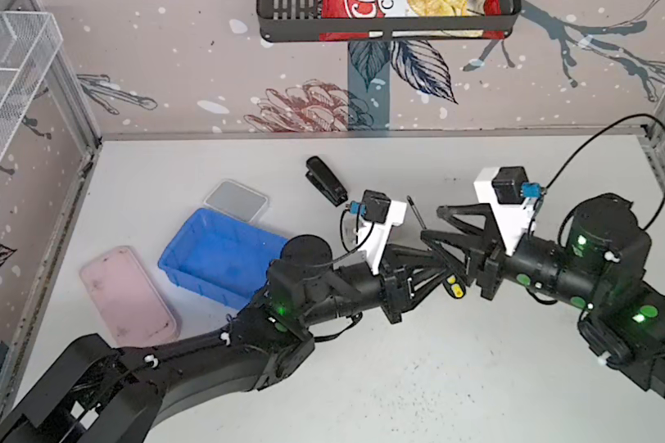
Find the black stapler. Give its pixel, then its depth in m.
(333, 191), 1.107 m
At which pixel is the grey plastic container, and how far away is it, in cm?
(235, 198), 111.2 cm
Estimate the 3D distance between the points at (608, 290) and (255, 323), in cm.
36.4
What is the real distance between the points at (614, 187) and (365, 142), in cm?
50.4
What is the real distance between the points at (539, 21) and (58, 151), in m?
0.951
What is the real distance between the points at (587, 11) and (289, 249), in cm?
76.0
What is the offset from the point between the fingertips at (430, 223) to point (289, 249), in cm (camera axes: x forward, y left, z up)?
-6.7, 16.2, -2.4
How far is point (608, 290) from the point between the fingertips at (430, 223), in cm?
21.5
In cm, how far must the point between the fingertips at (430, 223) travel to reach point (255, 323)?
23.3
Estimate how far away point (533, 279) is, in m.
0.634
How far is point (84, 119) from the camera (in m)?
1.221
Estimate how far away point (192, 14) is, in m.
1.063
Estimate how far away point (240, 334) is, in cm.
62.0
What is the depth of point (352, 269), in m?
0.708
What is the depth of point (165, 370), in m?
0.508
